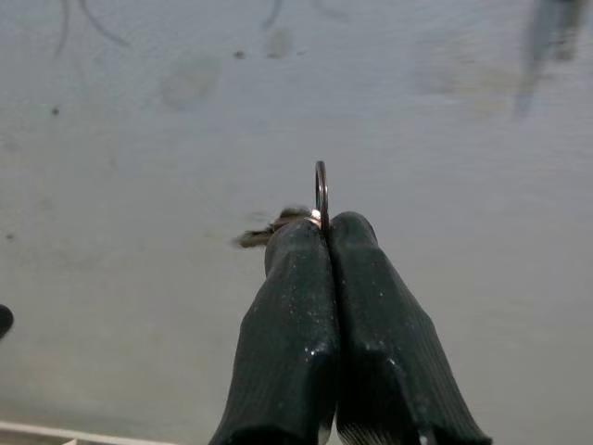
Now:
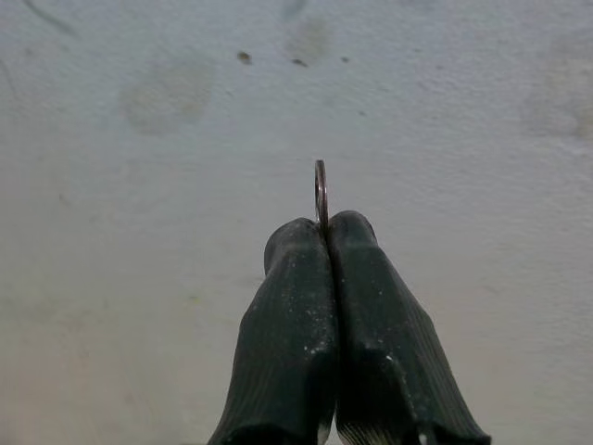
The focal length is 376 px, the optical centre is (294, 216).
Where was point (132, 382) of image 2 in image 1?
[184, 325]
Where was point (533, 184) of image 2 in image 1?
[477, 141]
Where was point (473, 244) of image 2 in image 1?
[443, 185]
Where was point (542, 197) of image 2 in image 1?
[484, 149]
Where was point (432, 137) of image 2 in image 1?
[412, 112]
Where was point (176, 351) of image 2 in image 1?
[223, 292]
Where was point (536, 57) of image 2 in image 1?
[471, 59]
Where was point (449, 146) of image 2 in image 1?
[423, 117]
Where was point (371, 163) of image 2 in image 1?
[372, 131]
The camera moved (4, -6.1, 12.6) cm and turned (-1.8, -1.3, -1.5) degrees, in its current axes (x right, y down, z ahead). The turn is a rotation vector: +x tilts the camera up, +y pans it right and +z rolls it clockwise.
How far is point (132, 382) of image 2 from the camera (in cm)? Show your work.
In image 1: (184, 325)
Lens distortion: small
Without the rotation = (184, 325) rotated by (1.8, 1.3, 1.5) degrees = (191, 309)
Shift in y = 309 − 382 = -73 px
Pixels from centre = 309 − 216 = 93 px
Depth = (focal length × move down − pixels from centre × move ahead) / shift = (376 × (-6.1) − 93 × 12.6) / (-73) = (-2293.6 − 1171.8) / (-73) = -3465.4 / (-73) = 47.5 cm
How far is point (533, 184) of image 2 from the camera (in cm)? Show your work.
In image 1: (477, 141)
Lens distortion: small
Without the rotation = (477, 141) rotated by (1.8, 1.3, 1.5) degrees = (491, 133)
Shift in y = 133 − 184 = -51 px
Pixels from centre = 133 − 216 = -83 px
Depth = (focal length × move down − pixels from centre × move ahead) / shift = (376 × (-6.1) − (-83) × 12.6) / (-51) = (-2293.6 − (-1045.8)) / (-51) = -1247.8 / (-51) = 24.5 cm
